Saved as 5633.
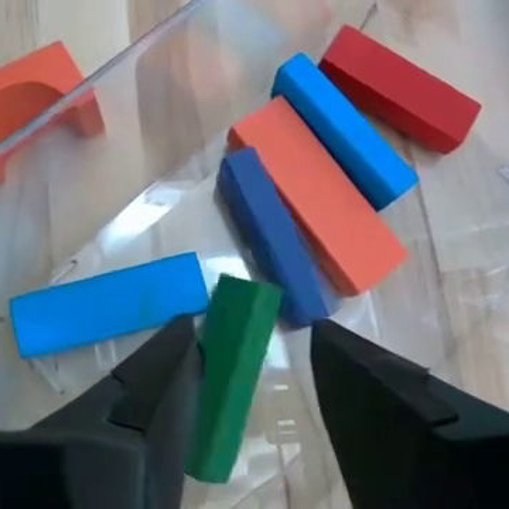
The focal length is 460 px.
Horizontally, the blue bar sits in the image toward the left.
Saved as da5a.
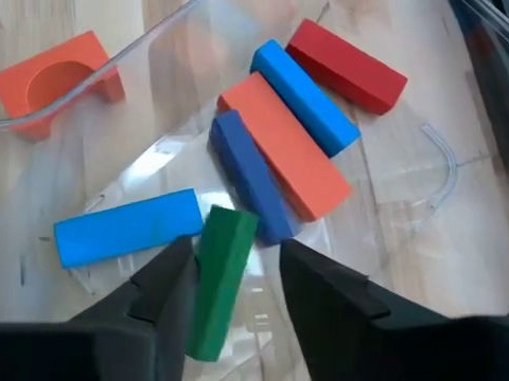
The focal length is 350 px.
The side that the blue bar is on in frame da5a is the left.
